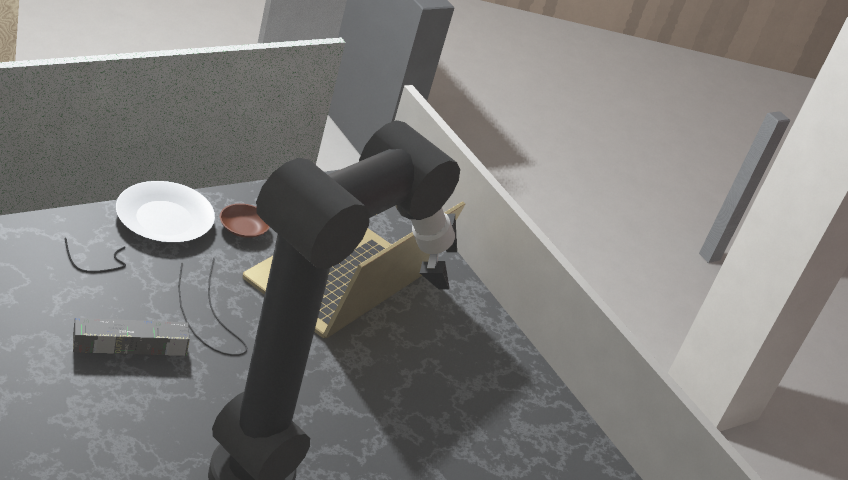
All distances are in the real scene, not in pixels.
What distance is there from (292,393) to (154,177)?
45.54 inches

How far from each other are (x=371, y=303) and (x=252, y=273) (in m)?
0.23

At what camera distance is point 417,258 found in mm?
2422

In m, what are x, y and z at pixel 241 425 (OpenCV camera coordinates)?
(-0.273, 0.278, 1.928)

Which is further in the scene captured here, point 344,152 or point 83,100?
point 344,152

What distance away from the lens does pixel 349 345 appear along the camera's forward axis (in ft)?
7.64

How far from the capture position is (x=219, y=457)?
6.573ft

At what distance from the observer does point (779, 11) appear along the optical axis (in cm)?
569.9

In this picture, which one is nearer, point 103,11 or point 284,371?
point 284,371

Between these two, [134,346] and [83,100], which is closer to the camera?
[134,346]

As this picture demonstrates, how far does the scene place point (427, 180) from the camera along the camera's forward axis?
185.2 cm

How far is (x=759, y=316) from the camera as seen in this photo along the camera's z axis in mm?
3592

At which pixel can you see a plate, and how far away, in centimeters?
(165, 211), 248.9 centimeters

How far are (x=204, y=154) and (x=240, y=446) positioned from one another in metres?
1.14

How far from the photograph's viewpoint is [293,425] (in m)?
1.95

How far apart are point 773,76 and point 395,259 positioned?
12.926 ft

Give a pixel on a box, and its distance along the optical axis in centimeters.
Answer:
(130, 337), 215.2 centimeters

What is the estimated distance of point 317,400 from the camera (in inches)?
86.65

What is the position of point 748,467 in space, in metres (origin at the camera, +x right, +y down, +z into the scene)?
(0.516, 0.362, 2.048)
